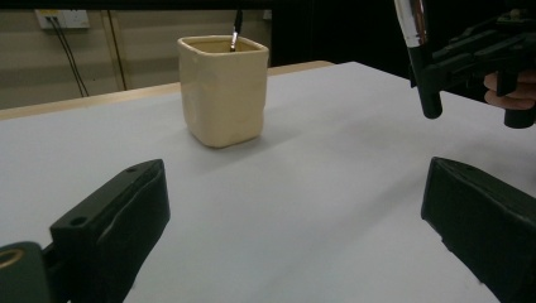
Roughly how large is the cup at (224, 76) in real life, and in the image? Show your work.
True size ~ 13.2 cm
Endpoints: (222, 36), (228, 144)
Size in the image = sqrt((228 - 222)**2 + (144 - 36)**2) = 108 px
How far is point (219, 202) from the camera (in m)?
0.246
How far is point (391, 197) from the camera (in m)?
0.270
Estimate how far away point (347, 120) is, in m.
0.410
